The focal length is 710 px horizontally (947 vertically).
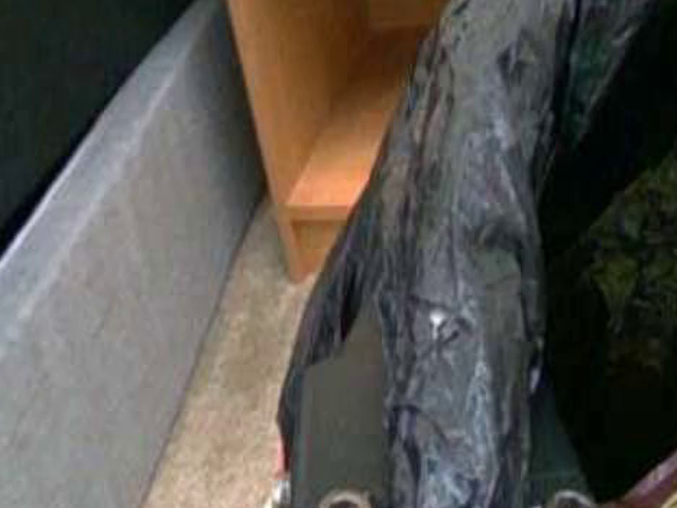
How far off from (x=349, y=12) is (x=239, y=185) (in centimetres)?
21.4

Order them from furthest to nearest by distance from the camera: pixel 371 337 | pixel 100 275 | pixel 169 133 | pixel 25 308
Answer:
pixel 169 133 → pixel 100 275 → pixel 25 308 → pixel 371 337

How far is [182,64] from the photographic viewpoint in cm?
68.7

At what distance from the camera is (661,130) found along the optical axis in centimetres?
16.9

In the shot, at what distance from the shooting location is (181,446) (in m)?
0.616

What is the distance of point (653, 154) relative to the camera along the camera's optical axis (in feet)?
0.569

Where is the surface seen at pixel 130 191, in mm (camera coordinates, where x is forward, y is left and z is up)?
(588, 169, 37)

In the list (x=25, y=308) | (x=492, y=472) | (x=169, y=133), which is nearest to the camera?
(x=492, y=472)

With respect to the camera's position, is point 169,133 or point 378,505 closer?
point 378,505

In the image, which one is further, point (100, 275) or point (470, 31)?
point (100, 275)

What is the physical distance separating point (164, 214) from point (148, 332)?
0.086m

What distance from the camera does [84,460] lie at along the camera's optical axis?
1.668 feet

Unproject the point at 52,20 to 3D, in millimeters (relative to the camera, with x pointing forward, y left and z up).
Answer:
(562, 219, 133)

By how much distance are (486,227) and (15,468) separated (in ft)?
1.399

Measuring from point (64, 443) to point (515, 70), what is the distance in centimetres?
45.2

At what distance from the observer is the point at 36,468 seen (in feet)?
1.523

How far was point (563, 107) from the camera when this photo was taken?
130mm

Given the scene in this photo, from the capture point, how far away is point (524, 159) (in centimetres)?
10.8

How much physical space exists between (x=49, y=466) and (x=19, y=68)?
0.712 ft

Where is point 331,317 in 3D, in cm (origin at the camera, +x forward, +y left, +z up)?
(14.6, 0.1, -1.0)

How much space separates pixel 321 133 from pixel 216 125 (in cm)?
11.2

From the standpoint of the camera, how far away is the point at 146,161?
24.28 inches
